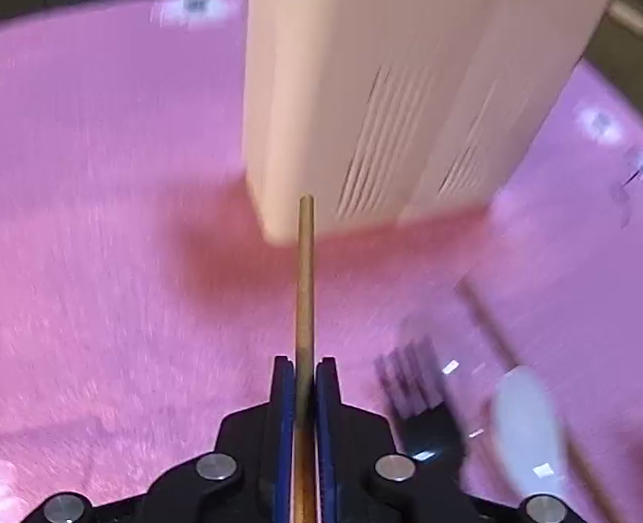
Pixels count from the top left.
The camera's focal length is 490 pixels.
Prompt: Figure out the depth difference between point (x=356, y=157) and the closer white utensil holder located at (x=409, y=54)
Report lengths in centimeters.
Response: 3.8

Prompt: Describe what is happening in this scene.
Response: A black gripper is holding a thin, tan stick upright between its two fingers, in front of a large cream-coloured object with ridged lines. A dark fork, a white spoon-like utensil and another thin brown stick lie to the right on a shiny pink and purple surface.

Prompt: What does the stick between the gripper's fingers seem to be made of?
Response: It seems to be made of wood or bamboo.

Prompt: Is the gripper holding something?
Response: Yes, it is holding a thin stick.

